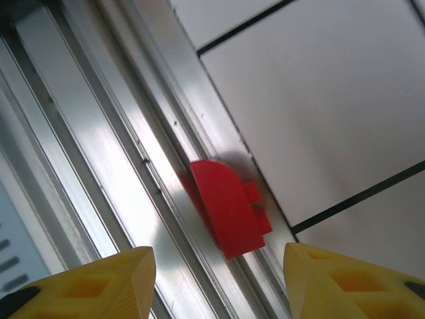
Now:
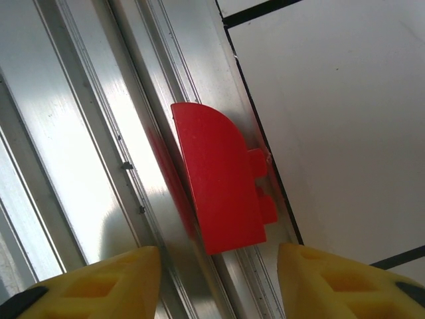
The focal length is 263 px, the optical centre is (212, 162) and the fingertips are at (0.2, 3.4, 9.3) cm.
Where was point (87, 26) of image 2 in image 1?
[112, 74]
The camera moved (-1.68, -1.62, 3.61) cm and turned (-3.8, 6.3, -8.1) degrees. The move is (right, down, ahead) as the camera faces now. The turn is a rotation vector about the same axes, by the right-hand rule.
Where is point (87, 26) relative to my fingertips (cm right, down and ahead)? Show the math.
Match in image 1: (112, 74)
Lens distortion: small
Without the rotation = (112, 74) rotated by (3.8, -6.3, 8.1) degrees = (90, 33)
Parallax in y = 33 - 26 = 7 px, too small to triangulate
Estimated depth ≈ 8.7 cm
Right of the camera = (x - centre x) × depth / focal length = (87 - 212) × 8.7 / 263 = -4.1 cm
Down from the camera = (y - centre y) × depth / focal length = (26 - 162) × 8.7 / 263 = -4.5 cm
From the fingertips = (right, down, depth) - fingertips = (-4.1, -4.5, 8.7) - (0.2, 3.4, 9.3) = (-4.3, -7.9, -0.6) cm
Would the fingertips close on that exact spot? no
